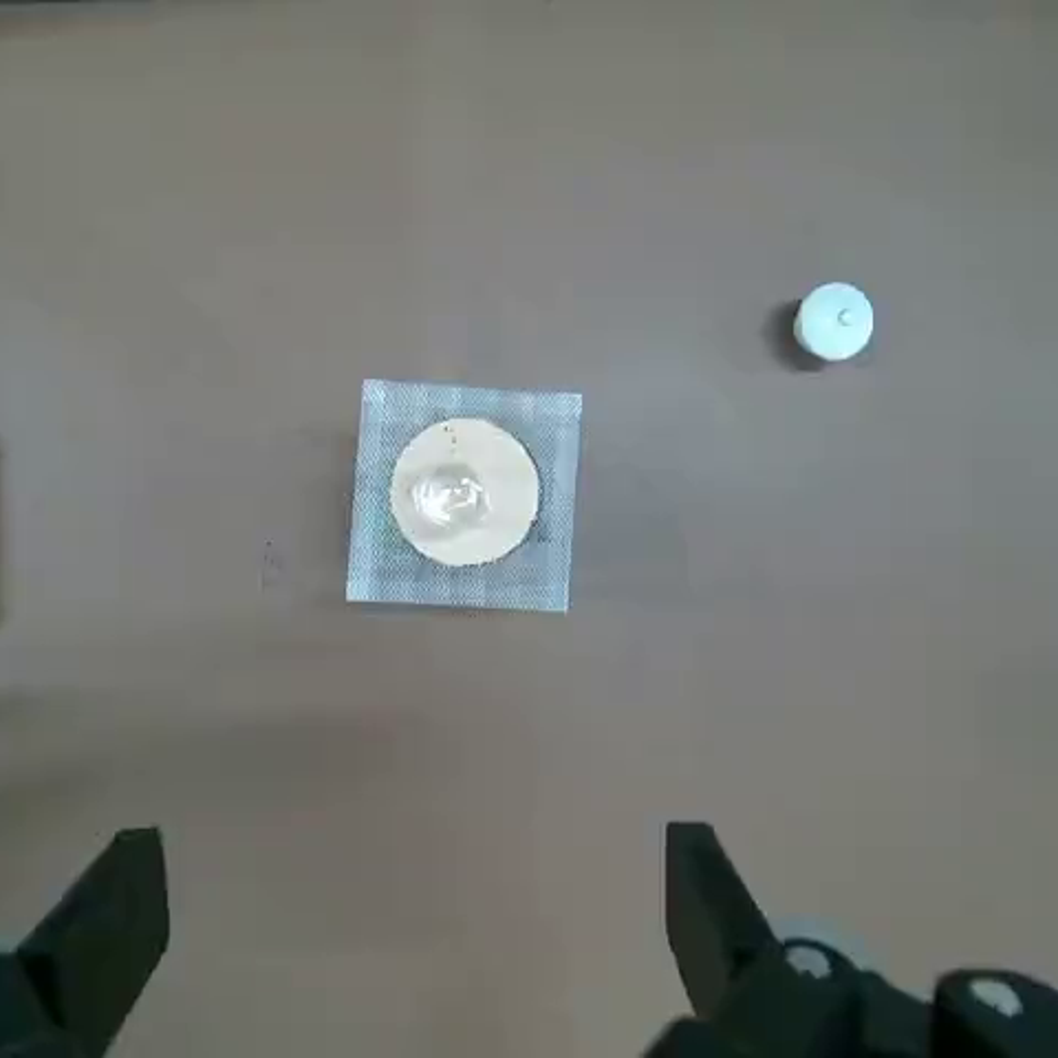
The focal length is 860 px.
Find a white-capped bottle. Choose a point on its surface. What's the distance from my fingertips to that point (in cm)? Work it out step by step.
Where the fingertips would meet: pixel (423, 831), depth: about 15.6 cm
White-capped bottle: pixel (834, 322), depth: about 57.2 cm
Ahead = object depth - fingertip depth = 57.2 - 15.6 = 41.6 cm
Right of the fingertips: about 25.4 cm
Down from the fingertips: about -19.6 cm
Distance = sqrt(ahead^2 + right^2 + down^2) = sqrt(41.6^2 + 25.4^2 + (-19.6)^2) = 52.5 cm
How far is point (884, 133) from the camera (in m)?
0.604
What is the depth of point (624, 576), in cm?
61.2
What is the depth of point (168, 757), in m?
0.613
